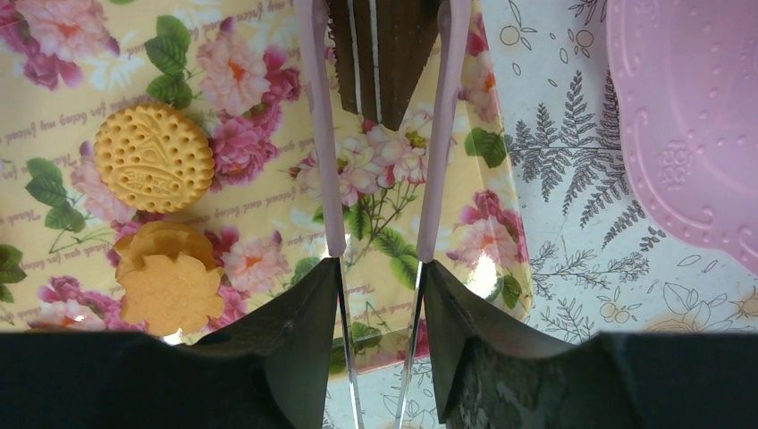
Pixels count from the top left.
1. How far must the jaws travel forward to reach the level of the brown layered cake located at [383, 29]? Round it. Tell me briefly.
I'd say 3 centimeters.
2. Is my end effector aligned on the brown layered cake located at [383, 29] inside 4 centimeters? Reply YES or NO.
NO
